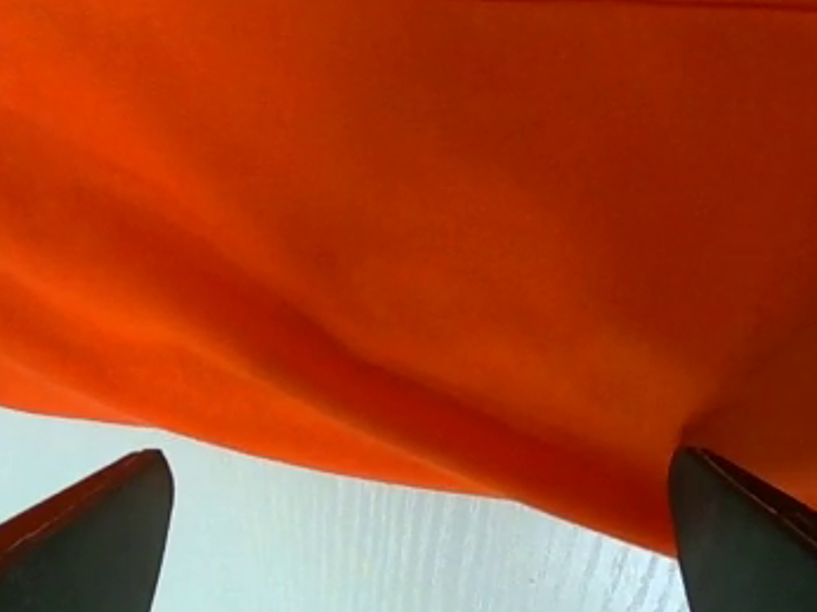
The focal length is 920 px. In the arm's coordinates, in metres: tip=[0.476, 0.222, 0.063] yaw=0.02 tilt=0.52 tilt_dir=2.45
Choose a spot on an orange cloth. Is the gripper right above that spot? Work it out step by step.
Orange cloth: at (487, 190)
Where the gripper would land: (472, 386)
Gap right in the picture ≈ 0.000 m
Gap up in the picture ≈ 0.037 m
Picture right, in the arm's axes = (cos(yaw), sin(yaw)) = (cos(0.02), sin(0.02)) = (1.000, 0.020)
Picture up, in the arm's axes = (-sin(yaw), cos(yaw)) = (-0.020, 1.000)
Move = gap right × picture right + gap up × picture up = 0.000 × (1.000, 0.020) + 0.037 × (-0.020, 1.000) = (-0.001, 0.037) m
Goal = tip + move = (0.476, 0.222) + (-0.001, 0.037) = (0.475, 0.259) m
Length of the move = √((-0.001)² + 0.037²) = 0.037 m
Lined up (within 0.02 m)? 0.037 ≥ 0.02, so no
